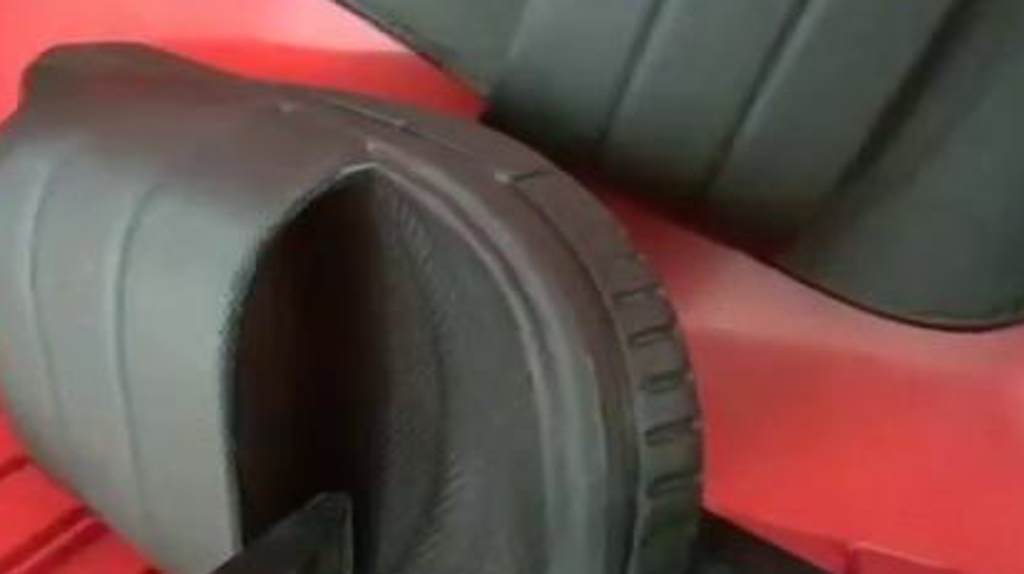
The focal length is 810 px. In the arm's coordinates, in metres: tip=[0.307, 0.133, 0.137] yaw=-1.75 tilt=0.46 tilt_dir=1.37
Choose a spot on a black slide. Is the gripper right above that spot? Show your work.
Black slide: pixel (364, 406)
Spot straight below the gripper: (494, 528)
Gap right in the picture ≈ -0.025 m
Gap up in the picture ≈ 0.010 m
Picture right, in the arm's axes = (cos(yaw), sin(yaw)) = (cos(-1.75), sin(-1.75)) = (-0.178, -0.984)
Picture up, in the arm's axes = (-sin(yaw), cos(yaw)) = (0.984, -0.178)
Move = gap right × picture right + gap up × picture up = -0.025 × (-0.178, -0.984) + 0.010 × (0.984, -0.178) = (0.014, 0.023) m
Target = tip + move = (0.307, 0.133) + (0.014, 0.023) = (0.321, 0.156) m
Length of the move = √(0.014² + 0.023²) = 0.027 m
Lined up (within 0.02 m)? 0.027 ≥ 0.02, so no
